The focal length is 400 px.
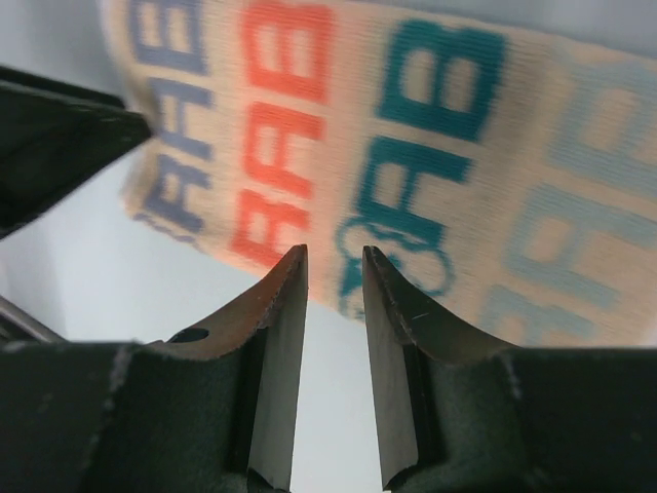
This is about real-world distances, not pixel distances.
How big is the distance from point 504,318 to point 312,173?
10.6 centimetres

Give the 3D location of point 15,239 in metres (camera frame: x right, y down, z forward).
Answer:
(-0.271, -0.001, 0.339)

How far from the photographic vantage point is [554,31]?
5.34 inches

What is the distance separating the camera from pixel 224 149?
201 mm

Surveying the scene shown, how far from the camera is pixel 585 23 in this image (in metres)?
0.13

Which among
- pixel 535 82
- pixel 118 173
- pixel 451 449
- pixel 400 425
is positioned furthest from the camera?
pixel 118 173

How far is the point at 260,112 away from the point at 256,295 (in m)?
0.11

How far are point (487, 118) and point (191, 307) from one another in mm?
215

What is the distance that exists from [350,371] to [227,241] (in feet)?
0.33

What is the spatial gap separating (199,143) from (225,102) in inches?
1.09

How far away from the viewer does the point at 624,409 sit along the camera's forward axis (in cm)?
3.0

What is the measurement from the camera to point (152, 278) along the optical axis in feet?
0.92

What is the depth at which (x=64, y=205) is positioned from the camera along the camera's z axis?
0.29m

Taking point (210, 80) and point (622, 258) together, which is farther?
point (210, 80)

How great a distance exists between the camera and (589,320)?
154 millimetres

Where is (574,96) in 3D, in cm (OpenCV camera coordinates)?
(8.4, -5.0, 13.6)

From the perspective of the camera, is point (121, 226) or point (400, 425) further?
point (121, 226)

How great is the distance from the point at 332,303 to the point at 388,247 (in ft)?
0.16

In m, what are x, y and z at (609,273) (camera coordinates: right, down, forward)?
(0.104, 0.012, 0.147)

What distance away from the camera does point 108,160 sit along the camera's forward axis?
7.94 inches

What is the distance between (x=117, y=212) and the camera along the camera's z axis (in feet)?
0.89

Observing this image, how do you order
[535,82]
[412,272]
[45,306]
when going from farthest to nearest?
1. [45,306]
2. [412,272]
3. [535,82]

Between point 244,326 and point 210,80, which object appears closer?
point 244,326
